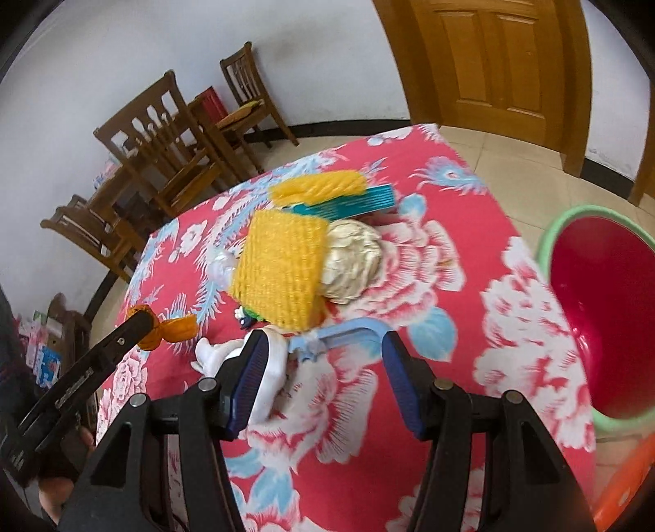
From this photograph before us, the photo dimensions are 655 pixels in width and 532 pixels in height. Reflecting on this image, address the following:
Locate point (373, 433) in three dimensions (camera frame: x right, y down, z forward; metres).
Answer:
(0.030, 0.102, 0.132)

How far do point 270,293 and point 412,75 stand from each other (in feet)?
4.378

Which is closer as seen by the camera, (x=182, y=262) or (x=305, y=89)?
(x=182, y=262)

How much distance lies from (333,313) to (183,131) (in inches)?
46.22

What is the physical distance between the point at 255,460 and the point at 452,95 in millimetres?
1649

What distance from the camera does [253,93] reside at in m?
1.466

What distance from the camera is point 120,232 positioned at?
933 millimetres

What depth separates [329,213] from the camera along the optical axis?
19.1 centimetres

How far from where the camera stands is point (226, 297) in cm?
25.0

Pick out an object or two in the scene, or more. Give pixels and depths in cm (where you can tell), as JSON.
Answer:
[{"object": "yellow foam net", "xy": [282, 266]}, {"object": "red bucket", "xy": [606, 294]}, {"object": "white crumpled tissue", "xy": [229, 352]}, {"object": "beige crumpled ball", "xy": [356, 258], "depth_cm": 18.0}, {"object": "pale blue strip", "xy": [348, 331], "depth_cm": 16.5}]

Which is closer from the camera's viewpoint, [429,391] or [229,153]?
[429,391]

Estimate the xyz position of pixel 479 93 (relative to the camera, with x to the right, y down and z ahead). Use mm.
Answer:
(841, -972, 922)

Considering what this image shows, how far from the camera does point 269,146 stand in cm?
195.7

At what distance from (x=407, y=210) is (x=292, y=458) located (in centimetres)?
23.1

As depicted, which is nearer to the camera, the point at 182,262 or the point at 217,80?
the point at 182,262

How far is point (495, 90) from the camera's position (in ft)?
2.738

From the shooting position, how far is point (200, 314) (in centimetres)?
25.1

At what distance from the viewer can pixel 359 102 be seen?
4.167ft
